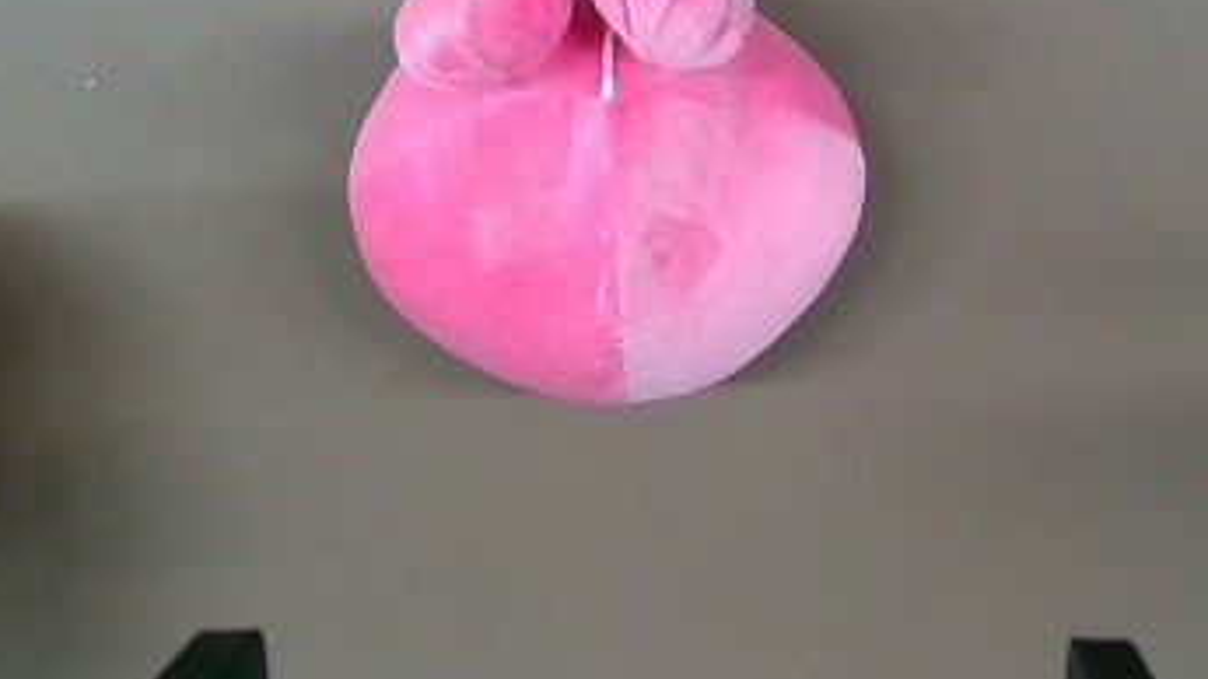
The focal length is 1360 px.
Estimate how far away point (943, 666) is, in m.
0.617
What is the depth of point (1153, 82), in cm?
57.8
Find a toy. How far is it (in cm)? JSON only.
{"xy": [604, 166], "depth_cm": 44.2}
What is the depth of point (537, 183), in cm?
44.6
